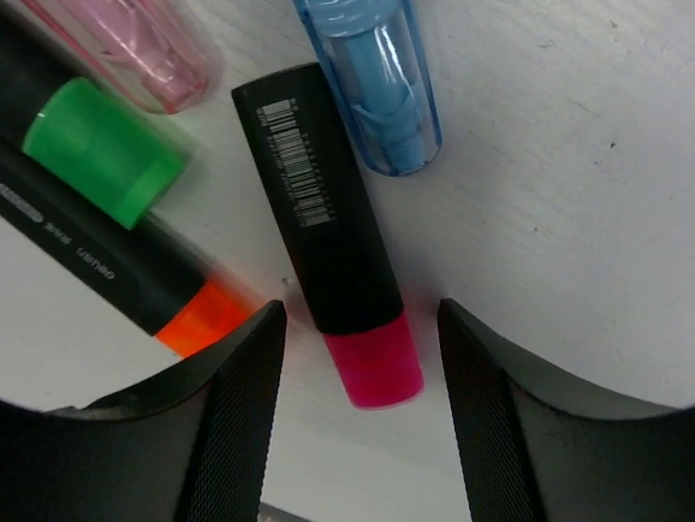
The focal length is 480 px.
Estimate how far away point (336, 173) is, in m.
0.12
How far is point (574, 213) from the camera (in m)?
0.13
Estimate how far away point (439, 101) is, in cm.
12.0
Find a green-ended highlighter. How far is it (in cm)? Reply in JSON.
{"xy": [69, 137], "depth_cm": 11.5}
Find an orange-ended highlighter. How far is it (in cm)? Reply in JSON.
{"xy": [117, 270], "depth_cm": 13.4}
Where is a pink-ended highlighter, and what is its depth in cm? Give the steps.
Pixel: (331, 227)
Endpoints: (289, 256), (376, 224)
Span in the image = √((376 − 289)² + (256 − 224)²) = 93 px
Actual span ≈ 2.6 cm
Depth = focal length × actual span ÷ span in the image = 480 × 2.6 ÷ 93 = 13.4 cm
